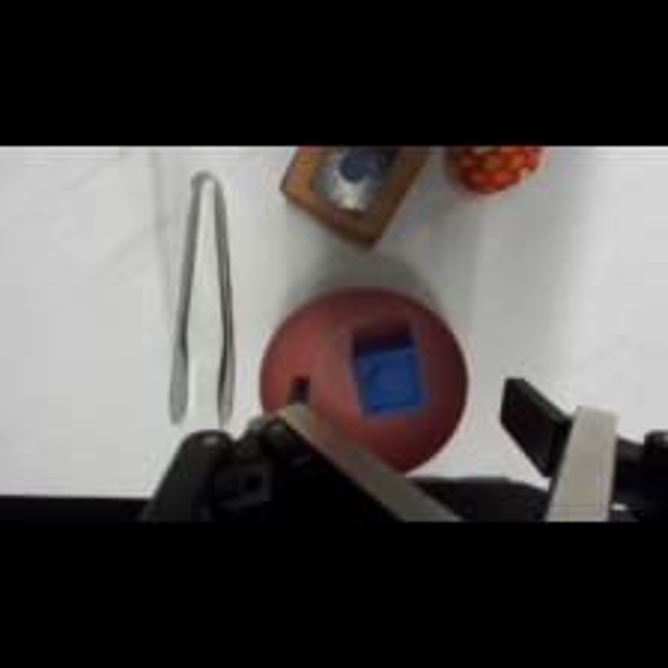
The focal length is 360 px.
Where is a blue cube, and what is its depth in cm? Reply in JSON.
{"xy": [386, 371], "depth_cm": 30.6}
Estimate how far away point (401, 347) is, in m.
0.305
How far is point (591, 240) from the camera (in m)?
0.323
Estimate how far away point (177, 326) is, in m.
0.344
